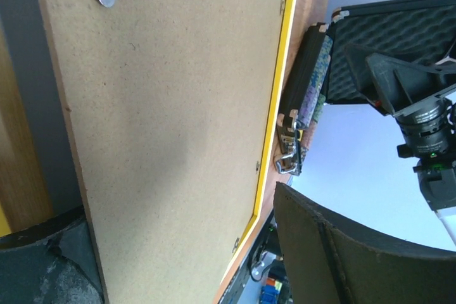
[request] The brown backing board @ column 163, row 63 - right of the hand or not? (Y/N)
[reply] N.
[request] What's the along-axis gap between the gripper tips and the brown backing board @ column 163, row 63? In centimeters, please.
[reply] 2.7 cm.
